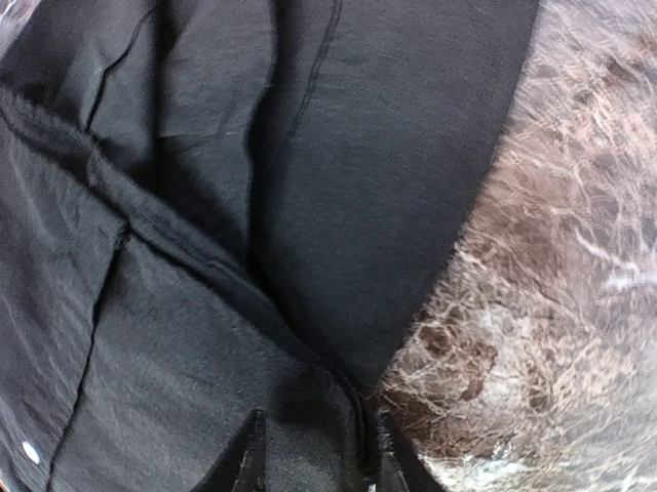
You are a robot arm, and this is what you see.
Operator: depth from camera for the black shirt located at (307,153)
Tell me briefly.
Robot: Roughly 101 millimeters from the viewpoint.
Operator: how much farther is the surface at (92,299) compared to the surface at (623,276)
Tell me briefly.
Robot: 31 millimeters farther.
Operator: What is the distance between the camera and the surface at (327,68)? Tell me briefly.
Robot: Roughly 97 millimeters.
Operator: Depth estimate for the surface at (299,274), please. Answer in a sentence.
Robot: It's roughly 103 millimeters from the lens.
